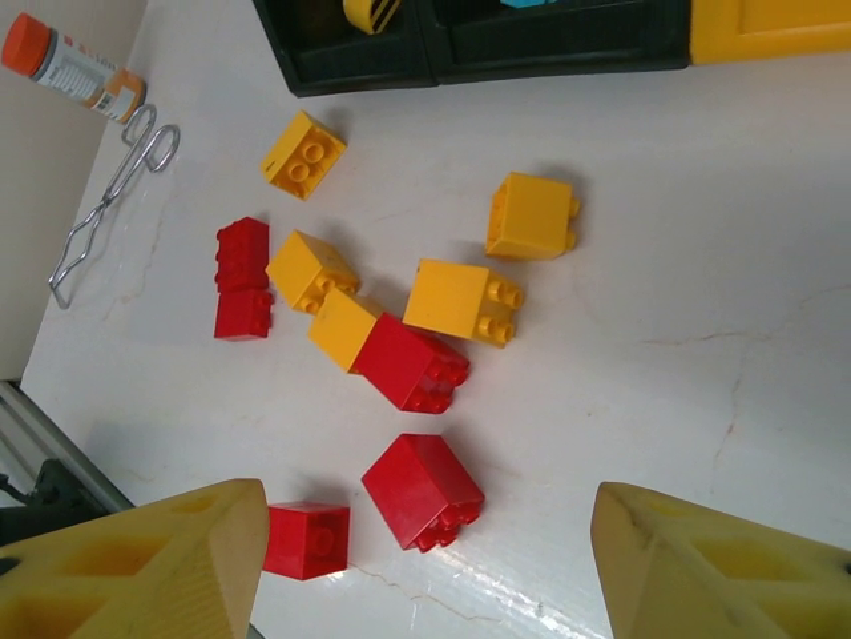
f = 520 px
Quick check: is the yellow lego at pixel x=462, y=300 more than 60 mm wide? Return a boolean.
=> false
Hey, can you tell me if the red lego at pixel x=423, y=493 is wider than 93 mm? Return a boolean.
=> false
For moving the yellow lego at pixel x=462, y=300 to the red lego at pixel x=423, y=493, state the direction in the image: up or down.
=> down
